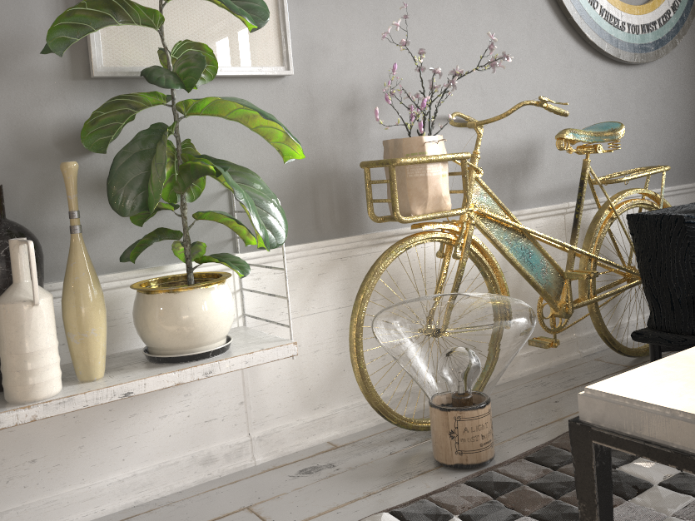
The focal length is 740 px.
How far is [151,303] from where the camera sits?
171 centimetres

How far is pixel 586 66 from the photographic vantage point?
9.44 feet

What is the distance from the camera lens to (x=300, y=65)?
215cm

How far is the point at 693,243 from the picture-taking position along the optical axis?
7.25 ft

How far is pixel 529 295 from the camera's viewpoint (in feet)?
9.03

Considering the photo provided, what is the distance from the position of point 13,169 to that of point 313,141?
0.85 metres

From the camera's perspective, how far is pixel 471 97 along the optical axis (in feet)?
8.35

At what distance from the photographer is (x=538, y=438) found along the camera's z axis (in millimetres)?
2142

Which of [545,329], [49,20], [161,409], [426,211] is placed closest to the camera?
[49,20]

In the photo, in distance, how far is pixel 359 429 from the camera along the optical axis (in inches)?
91.3

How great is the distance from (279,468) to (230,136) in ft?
3.05

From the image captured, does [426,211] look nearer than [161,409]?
No

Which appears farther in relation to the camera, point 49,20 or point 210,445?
point 210,445

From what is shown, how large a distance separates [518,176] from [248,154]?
110cm

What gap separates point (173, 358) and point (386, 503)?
62cm

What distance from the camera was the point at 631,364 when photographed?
2.75m

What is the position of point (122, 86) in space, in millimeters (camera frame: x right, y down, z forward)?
(-581, -450, 1864)

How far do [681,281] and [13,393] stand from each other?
6.03 ft

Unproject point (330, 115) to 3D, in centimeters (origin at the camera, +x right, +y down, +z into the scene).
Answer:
(-5, -44, 222)

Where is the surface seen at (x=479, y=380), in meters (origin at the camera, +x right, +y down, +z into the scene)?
(0.33, 0.30, 1.89)

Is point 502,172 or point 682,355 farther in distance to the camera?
point 502,172

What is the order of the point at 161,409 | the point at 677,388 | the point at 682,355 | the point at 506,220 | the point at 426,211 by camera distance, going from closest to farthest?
the point at 677,388
the point at 682,355
the point at 161,409
the point at 426,211
the point at 506,220

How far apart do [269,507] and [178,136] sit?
3.05ft
